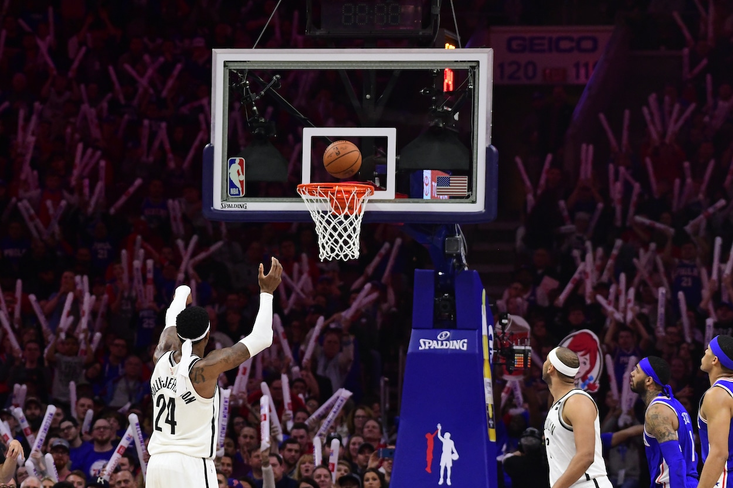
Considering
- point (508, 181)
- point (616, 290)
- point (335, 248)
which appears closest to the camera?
point (335, 248)

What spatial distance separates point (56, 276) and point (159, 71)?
5.69 m

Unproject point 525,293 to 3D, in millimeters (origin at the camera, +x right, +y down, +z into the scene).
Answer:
(1860, 578, 25094)

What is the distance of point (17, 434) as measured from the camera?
21953 mm

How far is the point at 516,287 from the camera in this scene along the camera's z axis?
81.9 ft

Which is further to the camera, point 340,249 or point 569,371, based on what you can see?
point 340,249

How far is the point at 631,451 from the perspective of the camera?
2081 cm

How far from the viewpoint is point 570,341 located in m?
20.9

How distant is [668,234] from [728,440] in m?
13.7

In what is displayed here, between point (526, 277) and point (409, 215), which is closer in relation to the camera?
point (409, 215)

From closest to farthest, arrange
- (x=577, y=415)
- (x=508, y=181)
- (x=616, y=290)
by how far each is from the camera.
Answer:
(x=577, y=415) < (x=616, y=290) < (x=508, y=181)

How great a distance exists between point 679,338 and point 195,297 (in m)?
6.16

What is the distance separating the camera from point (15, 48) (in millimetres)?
31656

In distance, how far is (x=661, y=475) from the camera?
14.6 m

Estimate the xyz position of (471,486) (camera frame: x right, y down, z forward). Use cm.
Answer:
(80, 186, 1641)

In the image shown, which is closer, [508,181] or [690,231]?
[690,231]

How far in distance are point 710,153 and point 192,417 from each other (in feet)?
56.5

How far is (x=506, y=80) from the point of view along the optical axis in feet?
108

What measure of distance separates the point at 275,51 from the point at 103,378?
9.19 meters

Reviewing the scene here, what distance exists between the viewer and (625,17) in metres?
33.1

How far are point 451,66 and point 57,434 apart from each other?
690cm

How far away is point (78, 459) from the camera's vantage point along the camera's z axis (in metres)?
20.7

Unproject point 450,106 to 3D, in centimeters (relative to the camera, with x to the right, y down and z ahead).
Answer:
(73, -119, 1852)
